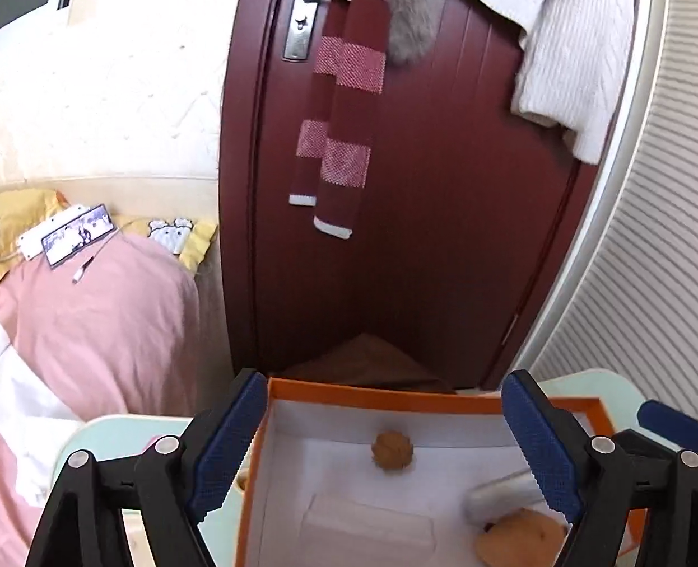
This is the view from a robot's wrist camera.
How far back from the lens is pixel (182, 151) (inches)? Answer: 22.1 in
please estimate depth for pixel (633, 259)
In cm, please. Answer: 55.8 cm
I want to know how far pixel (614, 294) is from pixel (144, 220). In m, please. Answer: 1.006 m
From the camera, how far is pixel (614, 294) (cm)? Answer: 61.2 cm
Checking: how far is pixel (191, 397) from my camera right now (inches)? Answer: 19.5 in
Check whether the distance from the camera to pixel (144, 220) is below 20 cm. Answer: Nope
